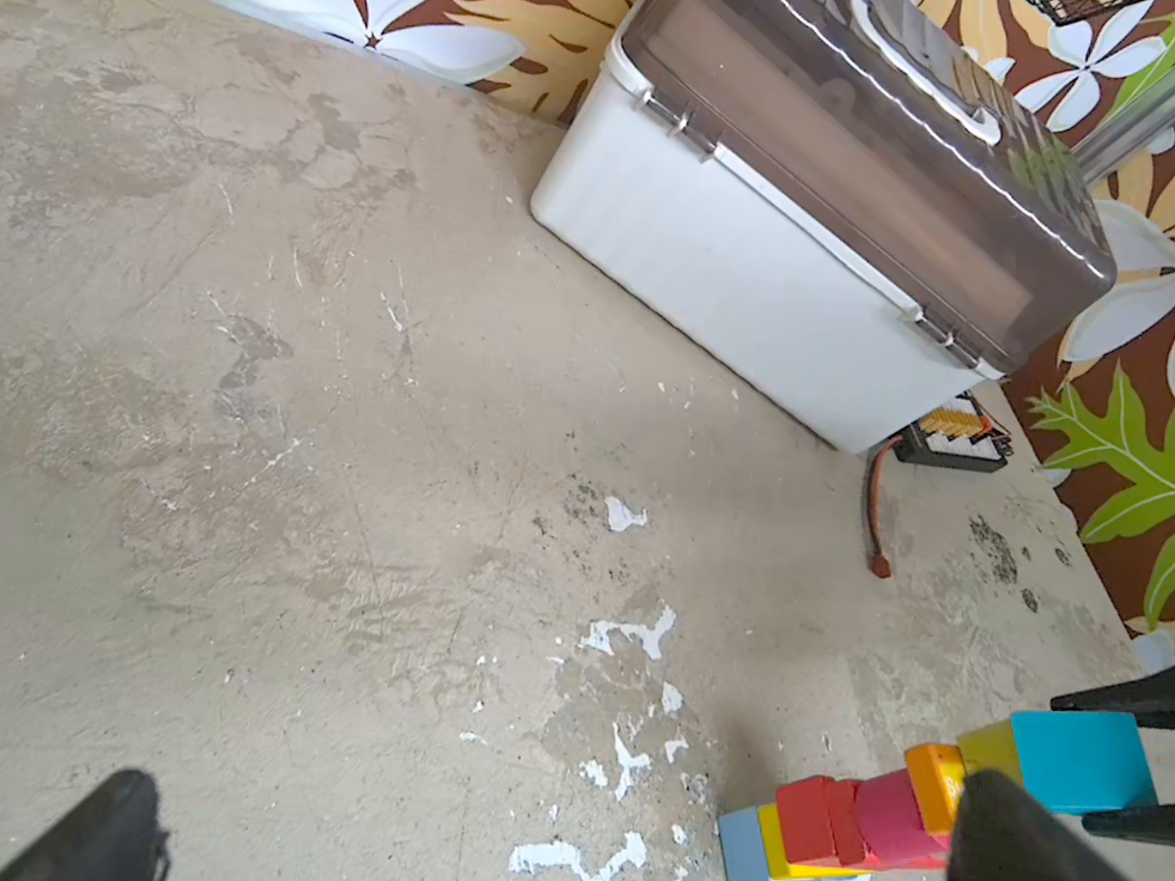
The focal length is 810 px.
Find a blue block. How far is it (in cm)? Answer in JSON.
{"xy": [1084, 770], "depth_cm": 27.9}
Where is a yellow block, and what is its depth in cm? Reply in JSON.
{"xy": [933, 765], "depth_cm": 31.1}
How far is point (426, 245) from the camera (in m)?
0.510
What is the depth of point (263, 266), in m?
0.435
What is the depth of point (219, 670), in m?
0.322
